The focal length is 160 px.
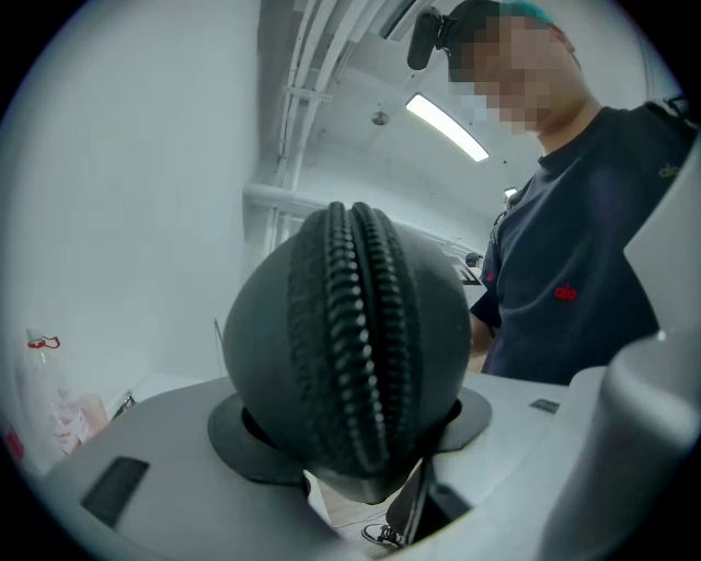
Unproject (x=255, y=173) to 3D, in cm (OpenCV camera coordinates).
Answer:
(-124.5, -138.2, 174.5)

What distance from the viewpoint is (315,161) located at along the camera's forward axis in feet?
6.774

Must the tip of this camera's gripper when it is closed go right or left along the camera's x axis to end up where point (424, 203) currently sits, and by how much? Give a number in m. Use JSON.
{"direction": "right", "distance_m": 1.414}

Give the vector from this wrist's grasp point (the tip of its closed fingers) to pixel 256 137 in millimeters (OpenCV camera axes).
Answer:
(-1069, -1648, 1238)

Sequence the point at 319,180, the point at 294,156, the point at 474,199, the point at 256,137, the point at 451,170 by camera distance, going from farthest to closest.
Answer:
the point at 474,199 → the point at 451,170 → the point at 319,180 → the point at 294,156 → the point at 256,137

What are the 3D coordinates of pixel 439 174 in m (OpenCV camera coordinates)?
(1.674, -2.025, 2.638)

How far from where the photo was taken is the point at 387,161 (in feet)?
8.490

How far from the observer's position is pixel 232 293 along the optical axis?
1612 mm

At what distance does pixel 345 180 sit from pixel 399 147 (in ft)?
3.550

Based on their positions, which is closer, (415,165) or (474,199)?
(415,165)

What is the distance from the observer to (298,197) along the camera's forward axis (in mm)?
1684

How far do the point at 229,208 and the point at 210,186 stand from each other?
0.472 meters

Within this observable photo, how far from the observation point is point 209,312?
40.34 inches

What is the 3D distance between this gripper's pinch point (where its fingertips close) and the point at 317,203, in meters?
1.959

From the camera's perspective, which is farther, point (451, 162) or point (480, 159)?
point (451, 162)

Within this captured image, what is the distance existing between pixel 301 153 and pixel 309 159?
0.375m

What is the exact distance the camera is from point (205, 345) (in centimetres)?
92.1

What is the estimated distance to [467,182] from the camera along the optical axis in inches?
103.45

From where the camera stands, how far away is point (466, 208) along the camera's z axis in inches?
140.22

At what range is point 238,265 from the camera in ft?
5.729

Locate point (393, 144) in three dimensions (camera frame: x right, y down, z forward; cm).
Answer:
(66.2, -217.7, 216.0)

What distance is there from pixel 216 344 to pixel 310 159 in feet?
8.252

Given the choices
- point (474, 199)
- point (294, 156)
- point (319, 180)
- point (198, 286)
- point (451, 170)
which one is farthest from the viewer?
point (474, 199)

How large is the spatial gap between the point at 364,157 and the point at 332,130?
67.3 centimetres

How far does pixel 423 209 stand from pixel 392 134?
4.858 ft

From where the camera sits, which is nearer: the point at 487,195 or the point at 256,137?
the point at 256,137
